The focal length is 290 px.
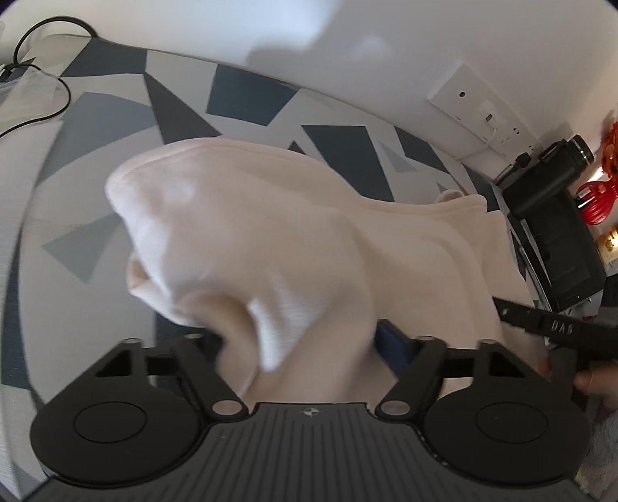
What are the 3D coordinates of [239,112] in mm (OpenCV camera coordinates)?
(-69, -137, 249)

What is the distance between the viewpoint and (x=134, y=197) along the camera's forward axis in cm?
11.6

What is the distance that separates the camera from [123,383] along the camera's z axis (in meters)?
0.060

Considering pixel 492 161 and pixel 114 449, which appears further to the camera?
pixel 492 161

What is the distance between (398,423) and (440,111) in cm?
45.1

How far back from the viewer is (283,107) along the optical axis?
28.5cm

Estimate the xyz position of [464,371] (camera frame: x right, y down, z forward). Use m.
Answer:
(0.051, 0.039, 0.080)

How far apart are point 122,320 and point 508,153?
643 millimetres

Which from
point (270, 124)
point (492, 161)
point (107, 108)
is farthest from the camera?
point (492, 161)

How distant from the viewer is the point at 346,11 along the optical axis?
0.789 ft

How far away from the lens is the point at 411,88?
342mm

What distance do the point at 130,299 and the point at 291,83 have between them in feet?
1.047

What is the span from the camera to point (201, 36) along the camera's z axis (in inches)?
9.73

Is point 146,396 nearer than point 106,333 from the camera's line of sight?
Yes

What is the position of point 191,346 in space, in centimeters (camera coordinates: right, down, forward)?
(-4.1, 3.2, 9.1)

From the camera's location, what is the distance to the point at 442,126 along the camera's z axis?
40.5 cm

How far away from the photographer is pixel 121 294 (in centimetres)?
13.3

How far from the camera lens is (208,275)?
10.8 centimetres

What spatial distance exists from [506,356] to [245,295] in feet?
0.326

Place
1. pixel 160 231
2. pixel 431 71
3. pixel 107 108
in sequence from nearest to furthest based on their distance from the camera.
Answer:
pixel 160 231, pixel 107 108, pixel 431 71

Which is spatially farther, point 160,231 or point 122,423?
point 160,231

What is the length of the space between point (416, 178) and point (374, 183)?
92 millimetres

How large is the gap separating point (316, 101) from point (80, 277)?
1.028ft
